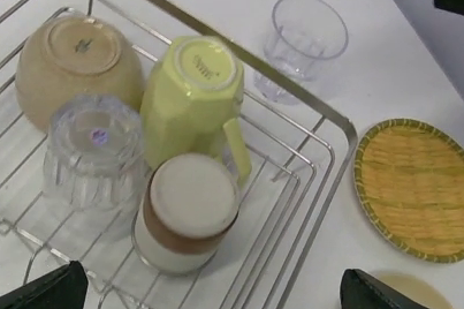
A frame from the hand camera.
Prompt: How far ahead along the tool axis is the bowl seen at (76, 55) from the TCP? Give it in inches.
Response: 9.9

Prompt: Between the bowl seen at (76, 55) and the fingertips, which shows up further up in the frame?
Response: The bowl seen at (76, 55).

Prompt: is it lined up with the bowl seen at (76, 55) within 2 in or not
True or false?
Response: False.

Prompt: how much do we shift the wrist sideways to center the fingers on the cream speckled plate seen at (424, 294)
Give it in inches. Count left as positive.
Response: -8.1

